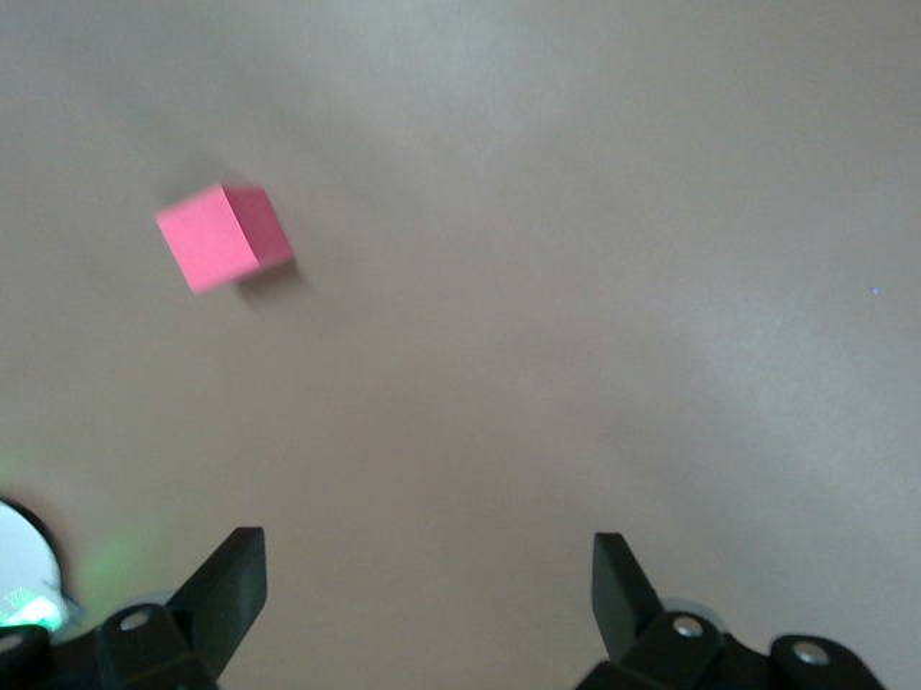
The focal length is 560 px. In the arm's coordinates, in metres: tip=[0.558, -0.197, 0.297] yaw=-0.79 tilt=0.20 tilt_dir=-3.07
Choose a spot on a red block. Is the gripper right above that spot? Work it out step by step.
Red block: pixel (222, 237)
Going straight down, the gripper lands at: (499, 340)
Offset right in the picture ≈ -0.197 m
Offset up in the picture ≈ 0.088 m
Picture right, in the arm's axes = (cos(yaw), sin(yaw)) = (cos(-0.79), sin(-0.79)) = (0.704, -0.710)
Picture up, in the arm's axes = (-sin(yaw), cos(yaw)) = (0.710, 0.704)
Move = offset right · picture right + offset up · picture up = -0.197 · (0.704, -0.710) + 0.088 · (0.710, 0.704) = (-0.076, 0.202) m
New position = tip + move = (0.558, -0.197) + (-0.076, 0.202) = (0.482, 0.005) m
Distance to move = √((-0.076)² + 0.202²) = 0.216 m
Lined up (within 0.02 m)? 0.216 ≥ 0.02, so no
